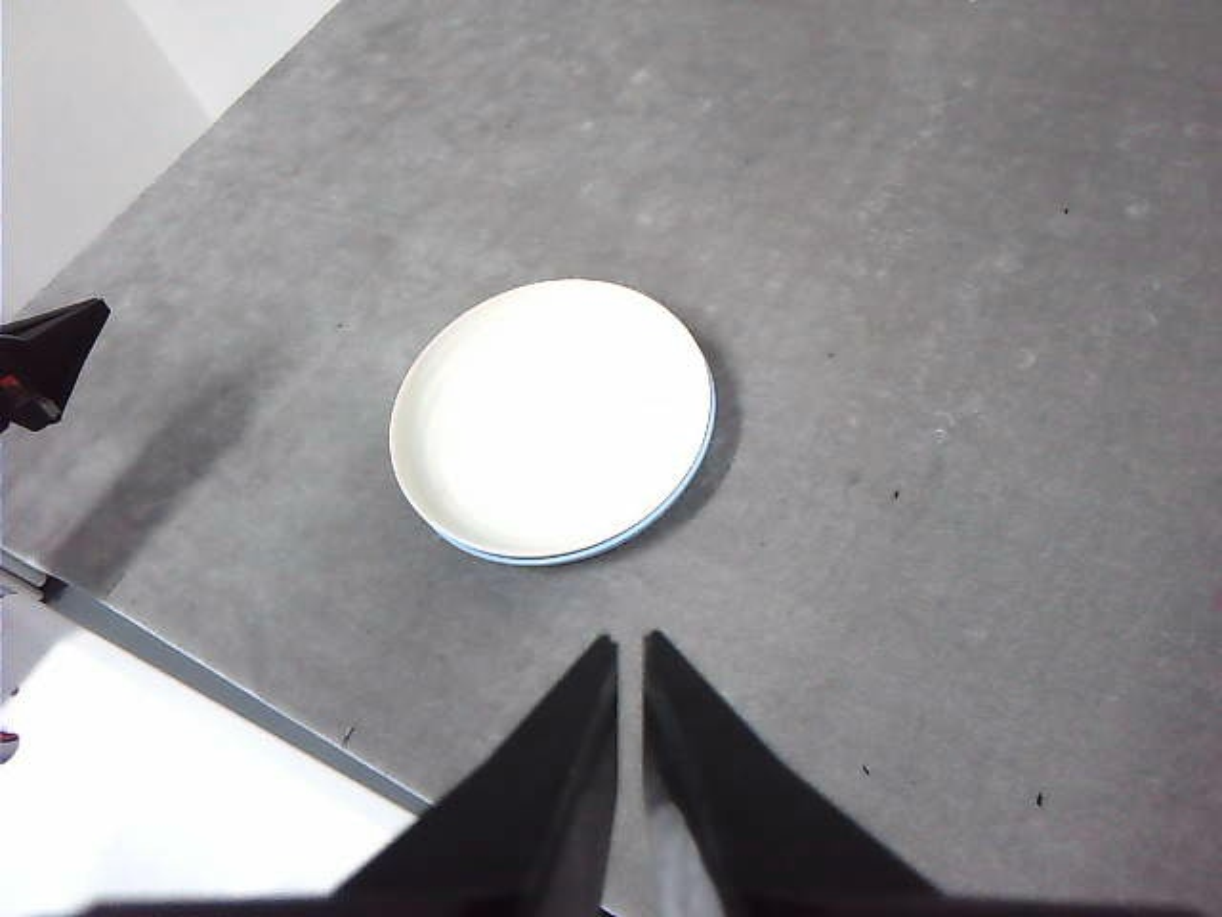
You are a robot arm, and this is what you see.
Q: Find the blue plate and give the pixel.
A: column 659, row 511
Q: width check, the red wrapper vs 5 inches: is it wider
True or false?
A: Can't see any red wrapper.
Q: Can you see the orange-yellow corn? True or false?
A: False.
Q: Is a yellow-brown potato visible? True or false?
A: False.
